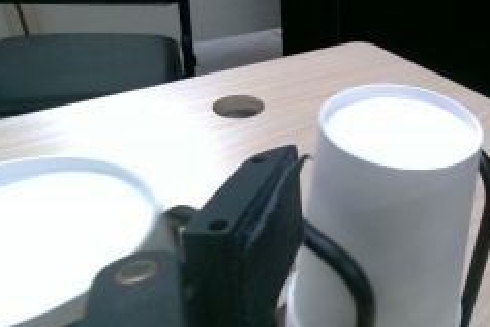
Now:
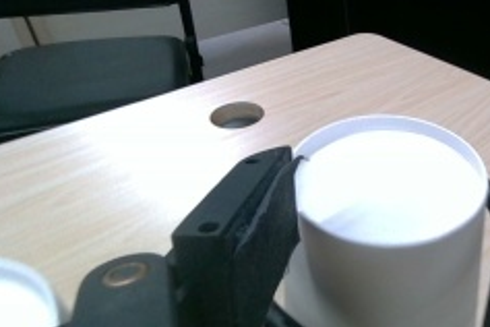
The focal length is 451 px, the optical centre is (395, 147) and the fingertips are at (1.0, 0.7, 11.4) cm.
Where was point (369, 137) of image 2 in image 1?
[375, 104]
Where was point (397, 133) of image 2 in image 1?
[402, 100]
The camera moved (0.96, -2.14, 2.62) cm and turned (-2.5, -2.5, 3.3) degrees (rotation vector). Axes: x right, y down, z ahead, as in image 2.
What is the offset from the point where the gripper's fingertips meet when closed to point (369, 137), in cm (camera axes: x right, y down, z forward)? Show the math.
In image 1: (375, 104)
Lens distortion: small
With the camera's turn undone = (375, 104) rotated by (2.5, 2.5, -3.3) degrees = (392, 85)
Disparity in y = 85 - 137 = -52 px
Pixels from centre = 85 - 147 = -62 px
Depth = (focal length * move down - pixels from centre * move ahead) / disparity = (451 * (-2.14) - (-62) * 2.62) / (-52) = (-965.14 - (-162.44)) / (-52) = -802.7 / (-52) = 15.4 cm
Right of the camera = (x - centre x) * depth / focal length = (369 - 395) * 15.4 / 451 = -0.9 cm
Down from the camera = (y - centre y) * depth / focal length = (137 - 147) * 15.4 / 451 = -0.3 cm
Offset = (right, down, depth) - fingertips = (-0.9, -0.3, 15.4) - (1.0, 0.7, 11.4) = (-1.9, -1.0, 4.0) cm
Between the fingers? no
